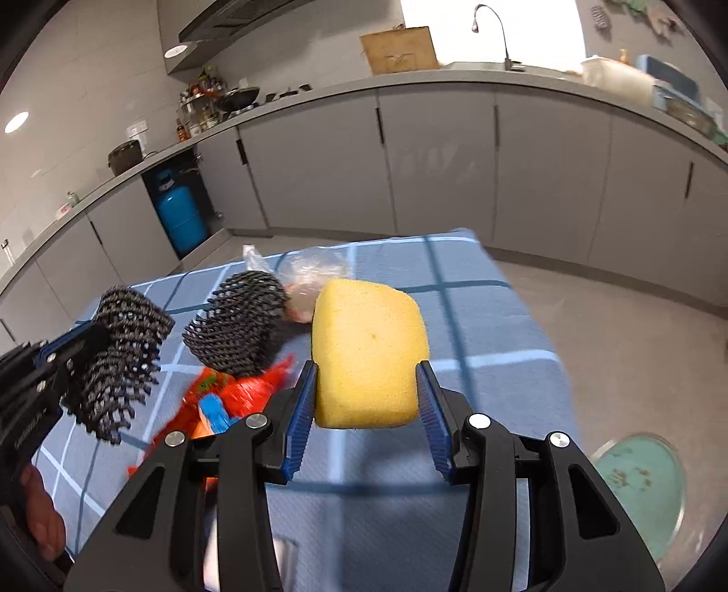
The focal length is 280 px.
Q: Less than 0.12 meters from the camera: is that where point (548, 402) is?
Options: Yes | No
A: No
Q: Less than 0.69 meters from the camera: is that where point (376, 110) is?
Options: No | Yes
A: No
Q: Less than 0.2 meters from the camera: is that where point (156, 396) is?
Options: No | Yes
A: No
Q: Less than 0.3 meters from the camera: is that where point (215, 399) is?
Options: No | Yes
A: Yes
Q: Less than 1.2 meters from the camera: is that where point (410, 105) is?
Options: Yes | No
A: Yes
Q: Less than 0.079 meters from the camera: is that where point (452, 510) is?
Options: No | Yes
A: No
